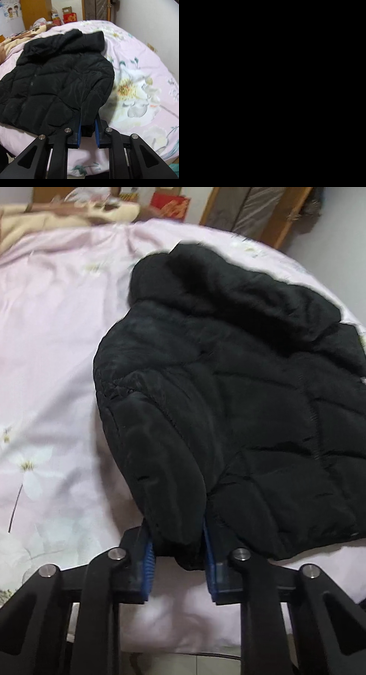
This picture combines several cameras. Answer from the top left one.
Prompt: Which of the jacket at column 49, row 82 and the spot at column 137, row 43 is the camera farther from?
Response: The spot at column 137, row 43.

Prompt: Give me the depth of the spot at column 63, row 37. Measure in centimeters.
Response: Around 31 centimeters.

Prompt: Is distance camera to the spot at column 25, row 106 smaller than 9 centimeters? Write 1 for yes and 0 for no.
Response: 0

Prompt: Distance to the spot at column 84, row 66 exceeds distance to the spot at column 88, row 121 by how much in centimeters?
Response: Around 14 centimeters.

